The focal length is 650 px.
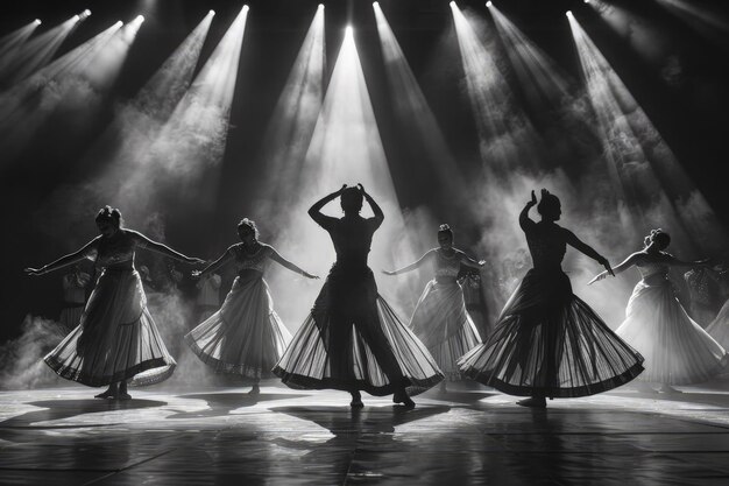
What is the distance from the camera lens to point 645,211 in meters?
12.2

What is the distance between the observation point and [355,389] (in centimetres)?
498

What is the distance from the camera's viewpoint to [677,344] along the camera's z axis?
7.37m

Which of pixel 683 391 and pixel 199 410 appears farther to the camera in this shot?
pixel 683 391

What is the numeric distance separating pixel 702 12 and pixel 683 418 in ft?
32.1

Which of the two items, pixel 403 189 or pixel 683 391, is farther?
pixel 403 189

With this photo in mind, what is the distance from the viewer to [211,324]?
694cm

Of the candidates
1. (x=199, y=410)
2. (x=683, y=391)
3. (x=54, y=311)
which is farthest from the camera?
(x=54, y=311)

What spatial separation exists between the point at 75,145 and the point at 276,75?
397cm

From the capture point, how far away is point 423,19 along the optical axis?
12430mm

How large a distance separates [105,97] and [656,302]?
10.1 m

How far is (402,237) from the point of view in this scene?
1272 centimetres

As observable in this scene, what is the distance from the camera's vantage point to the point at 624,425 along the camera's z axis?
3.78 m

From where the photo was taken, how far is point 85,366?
19.2 feet

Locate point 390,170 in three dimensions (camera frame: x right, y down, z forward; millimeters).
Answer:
(512, -1410, 12742)

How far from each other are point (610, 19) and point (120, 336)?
10494mm

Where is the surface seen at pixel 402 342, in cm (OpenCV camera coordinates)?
(31, 81, 533)

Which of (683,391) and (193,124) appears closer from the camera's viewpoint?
(683,391)

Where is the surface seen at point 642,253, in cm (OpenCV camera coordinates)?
(328, 12, 770)

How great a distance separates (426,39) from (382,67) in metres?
1.01

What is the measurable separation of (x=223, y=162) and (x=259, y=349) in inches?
254

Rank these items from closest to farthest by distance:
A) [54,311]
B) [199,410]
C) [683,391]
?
[199,410] < [683,391] < [54,311]

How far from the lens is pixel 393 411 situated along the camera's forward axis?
15.5 ft
